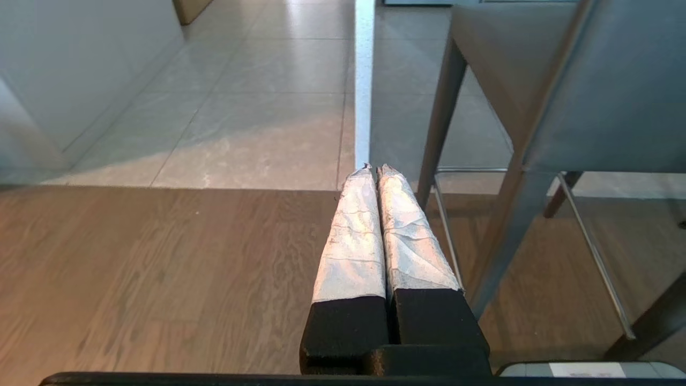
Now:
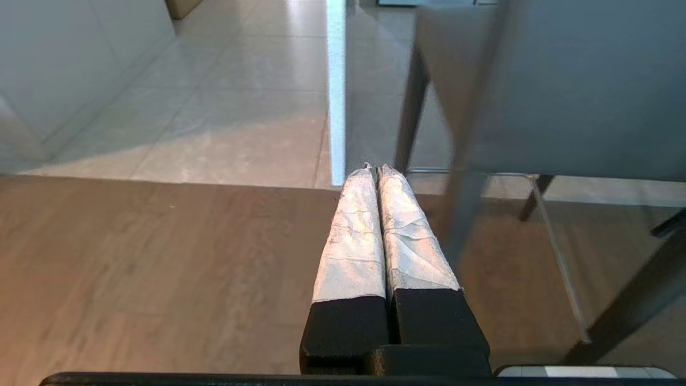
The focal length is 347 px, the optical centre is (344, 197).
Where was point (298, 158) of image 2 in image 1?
[319, 161]
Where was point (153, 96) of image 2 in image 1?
[167, 102]
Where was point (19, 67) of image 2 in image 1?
[40, 77]
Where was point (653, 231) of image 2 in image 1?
[680, 224]
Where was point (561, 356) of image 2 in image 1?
[600, 353]
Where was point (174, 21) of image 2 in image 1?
[183, 26]
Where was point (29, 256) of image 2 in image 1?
[58, 266]
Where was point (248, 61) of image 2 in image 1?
[260, 65]
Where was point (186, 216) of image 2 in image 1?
[211, 221]
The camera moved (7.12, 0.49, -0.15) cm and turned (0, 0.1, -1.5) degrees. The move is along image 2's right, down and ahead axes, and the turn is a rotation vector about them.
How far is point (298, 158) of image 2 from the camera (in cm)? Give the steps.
Match in image 1: (319, 161)
Lens distortion: small
With the camera's turn undone = (319, 161) rotated by (0, -0.1, 1.5) degrees = (319, 160)
Disparity in x = 319 - 298 = 21 px
Pixels from centre = 319 - 344 = -25 px
Depth = (focal length * move right - pixels from centre * move ahead) / disparity = (347 * 7.12 - (-25) * (-0.15)) / 21 = (2470.64 - 3.75) / 21 = 2466.89 / 21 = 117.5 cm
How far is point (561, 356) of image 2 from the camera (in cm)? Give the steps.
Match in image 1: (600, 353)
Lens distortion: small
With the camera's turn undone = (600, 353) rotated by (0, -0.1, 1.5) degrees = (595, 359)
Disparity in x = 595 - 561 = 34 px
Pixels from centre = 595 - 344 = 251 px
Depth = (focal length * move right - pixels from centre * move ahead) / disparity = (347 * 7.12 - 251 * (-0.15)) / 34 = (2470.64 - (-37.65)) / 34 = 2508.29 / 34 = 73.8 cm
